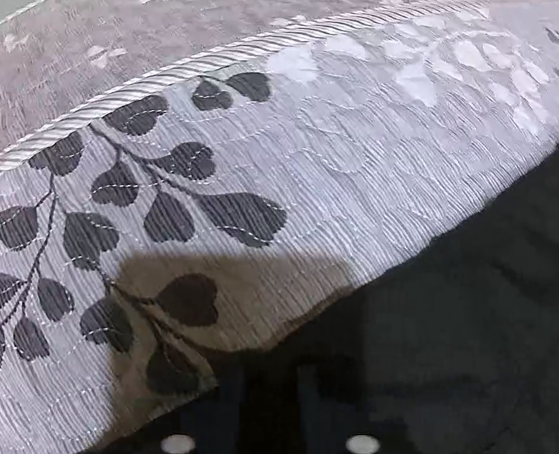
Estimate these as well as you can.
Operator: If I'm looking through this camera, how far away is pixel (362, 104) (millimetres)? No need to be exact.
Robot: about 189 mm
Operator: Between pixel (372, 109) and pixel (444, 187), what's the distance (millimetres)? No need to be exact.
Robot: about 55 mm
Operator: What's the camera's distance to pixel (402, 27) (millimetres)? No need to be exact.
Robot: about 210 mm
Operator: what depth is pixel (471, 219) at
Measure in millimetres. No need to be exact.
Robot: about 171 mm
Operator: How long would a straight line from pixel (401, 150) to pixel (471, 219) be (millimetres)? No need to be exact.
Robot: about 49 mm
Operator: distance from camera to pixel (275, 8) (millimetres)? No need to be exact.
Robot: about 215 mm
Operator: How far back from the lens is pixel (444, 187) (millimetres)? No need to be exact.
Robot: about 176 mm
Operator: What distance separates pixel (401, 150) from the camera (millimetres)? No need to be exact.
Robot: about 178 mm
